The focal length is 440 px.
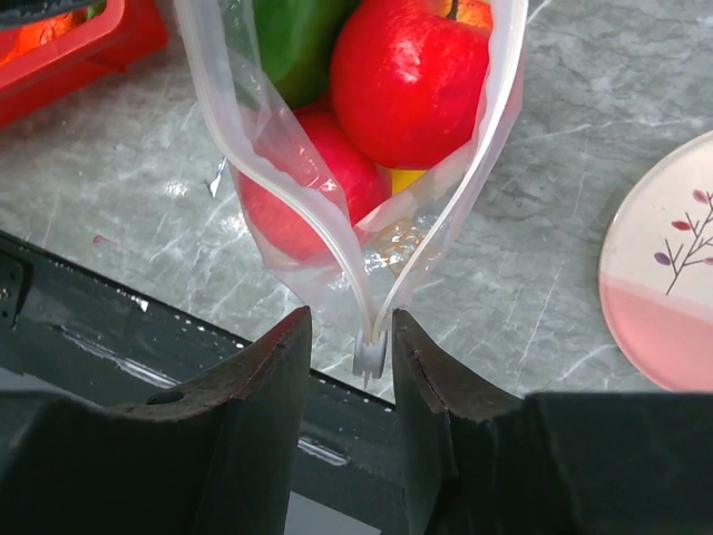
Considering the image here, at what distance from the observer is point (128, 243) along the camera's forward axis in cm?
39.0

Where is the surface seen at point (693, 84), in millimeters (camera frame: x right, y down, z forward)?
(230, -127, 303)

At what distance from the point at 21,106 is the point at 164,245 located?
0.159m

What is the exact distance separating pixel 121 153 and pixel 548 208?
1.169 ft

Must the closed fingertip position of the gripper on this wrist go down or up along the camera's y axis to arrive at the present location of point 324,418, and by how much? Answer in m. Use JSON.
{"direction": "down", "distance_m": 0.118}

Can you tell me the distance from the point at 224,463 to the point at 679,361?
1.222ft

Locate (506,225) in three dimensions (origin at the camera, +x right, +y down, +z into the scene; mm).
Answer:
(109, -31, 338)

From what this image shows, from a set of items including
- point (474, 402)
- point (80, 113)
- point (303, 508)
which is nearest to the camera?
point (474, 402)

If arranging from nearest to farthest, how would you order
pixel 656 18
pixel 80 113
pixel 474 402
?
pixel 474 402 < pixel 656 18 < pixel 80 113

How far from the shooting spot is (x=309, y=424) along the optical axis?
0.391 m

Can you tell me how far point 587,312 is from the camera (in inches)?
13.41

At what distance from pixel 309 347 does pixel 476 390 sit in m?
0.081

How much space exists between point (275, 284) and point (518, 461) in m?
0.350

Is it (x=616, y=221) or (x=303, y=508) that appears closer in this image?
(x=616, y=221)

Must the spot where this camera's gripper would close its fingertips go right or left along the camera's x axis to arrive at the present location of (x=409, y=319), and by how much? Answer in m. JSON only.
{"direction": "right", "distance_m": 0.019}

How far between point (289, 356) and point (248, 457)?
0.036 meters

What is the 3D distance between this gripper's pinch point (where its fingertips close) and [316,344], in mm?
238

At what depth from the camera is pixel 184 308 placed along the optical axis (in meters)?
0.393

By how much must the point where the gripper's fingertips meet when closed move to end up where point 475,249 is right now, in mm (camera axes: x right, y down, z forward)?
(92, -31, 196)

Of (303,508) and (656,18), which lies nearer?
(656,18)

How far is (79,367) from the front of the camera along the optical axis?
415 mm

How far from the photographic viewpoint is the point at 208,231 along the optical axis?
0.376m

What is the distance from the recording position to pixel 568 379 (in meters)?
0.352

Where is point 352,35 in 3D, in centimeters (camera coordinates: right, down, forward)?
(-0.5, -9.5, 18.0)

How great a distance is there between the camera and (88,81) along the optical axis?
0.362m

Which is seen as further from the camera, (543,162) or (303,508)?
(303,508)

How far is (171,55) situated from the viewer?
1.159 ft
